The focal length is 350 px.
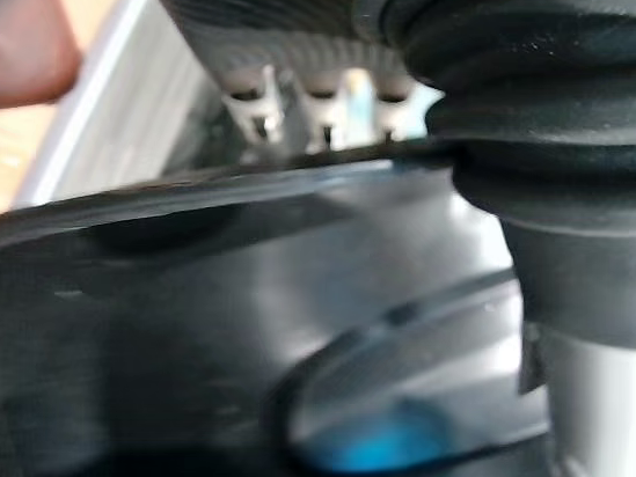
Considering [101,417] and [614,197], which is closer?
[614,197]

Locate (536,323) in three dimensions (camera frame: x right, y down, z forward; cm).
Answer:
(6.5, 2.5, 9.9)

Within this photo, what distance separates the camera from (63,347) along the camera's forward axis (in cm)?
10.5

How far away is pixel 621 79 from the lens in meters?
0.046

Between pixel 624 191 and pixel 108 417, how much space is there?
14.9 centimetres

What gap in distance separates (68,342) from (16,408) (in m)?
0.025

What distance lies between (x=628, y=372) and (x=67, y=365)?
15.5 cm

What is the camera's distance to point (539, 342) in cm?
10.2

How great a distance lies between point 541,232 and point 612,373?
46 millimetres

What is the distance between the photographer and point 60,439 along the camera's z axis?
0.113m

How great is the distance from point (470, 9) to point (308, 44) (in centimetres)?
5.9

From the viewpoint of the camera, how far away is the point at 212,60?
124 millimetres

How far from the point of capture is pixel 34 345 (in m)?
0.102

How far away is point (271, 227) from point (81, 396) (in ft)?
0.259

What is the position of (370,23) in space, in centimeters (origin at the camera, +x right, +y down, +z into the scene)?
(1.1, -4.4, 7.2)

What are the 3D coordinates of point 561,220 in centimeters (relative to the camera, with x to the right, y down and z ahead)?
(4.5, -0.3, 6.1)

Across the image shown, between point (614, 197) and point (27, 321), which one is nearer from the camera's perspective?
point (614, 197)

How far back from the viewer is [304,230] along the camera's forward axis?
10.9 centimetres

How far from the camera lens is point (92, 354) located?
10.9cm

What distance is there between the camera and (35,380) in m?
0.105

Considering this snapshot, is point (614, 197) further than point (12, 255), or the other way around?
point (12, 255)
